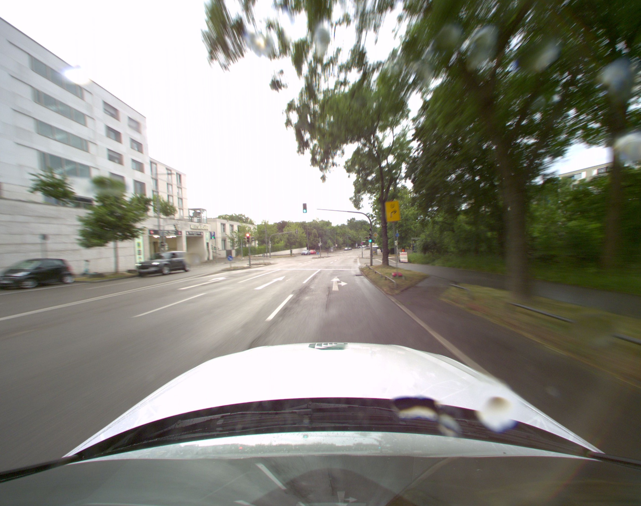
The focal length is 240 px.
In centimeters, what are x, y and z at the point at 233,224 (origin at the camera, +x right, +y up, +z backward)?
(-2316, 662, -6056)

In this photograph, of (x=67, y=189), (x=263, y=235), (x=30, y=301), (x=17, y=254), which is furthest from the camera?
(x=263, y=235)

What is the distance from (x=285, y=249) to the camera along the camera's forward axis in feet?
249

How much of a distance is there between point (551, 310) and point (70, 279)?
22323 millimetres

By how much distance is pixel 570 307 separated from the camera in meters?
4.89

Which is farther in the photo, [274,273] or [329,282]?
[274,273]

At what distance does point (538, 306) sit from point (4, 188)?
35.9 m

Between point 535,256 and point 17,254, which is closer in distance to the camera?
point 535,256

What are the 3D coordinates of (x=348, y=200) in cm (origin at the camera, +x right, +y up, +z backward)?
(209, 459, -2167)

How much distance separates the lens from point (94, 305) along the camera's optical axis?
709 centimetres

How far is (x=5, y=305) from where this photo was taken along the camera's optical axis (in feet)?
26.8

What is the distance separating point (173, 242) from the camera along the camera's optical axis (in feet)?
153

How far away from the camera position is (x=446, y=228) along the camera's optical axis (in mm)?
26816

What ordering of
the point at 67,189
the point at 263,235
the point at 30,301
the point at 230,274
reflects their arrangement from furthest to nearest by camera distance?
1. the point at 263,235
2. the point at 67,189
3. the point at 230,274
4. the point at 30,301

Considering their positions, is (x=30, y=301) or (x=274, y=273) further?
(x=274, y=273)

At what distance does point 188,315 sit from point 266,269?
13827mm

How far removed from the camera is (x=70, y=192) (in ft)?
70.6

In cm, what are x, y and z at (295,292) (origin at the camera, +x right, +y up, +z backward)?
(-110, -152, -894)

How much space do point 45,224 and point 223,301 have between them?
74.9 feet

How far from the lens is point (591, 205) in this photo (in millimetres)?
14528

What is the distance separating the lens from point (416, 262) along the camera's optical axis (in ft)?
73.6

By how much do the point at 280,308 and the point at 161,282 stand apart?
383 inches

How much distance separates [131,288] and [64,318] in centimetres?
567
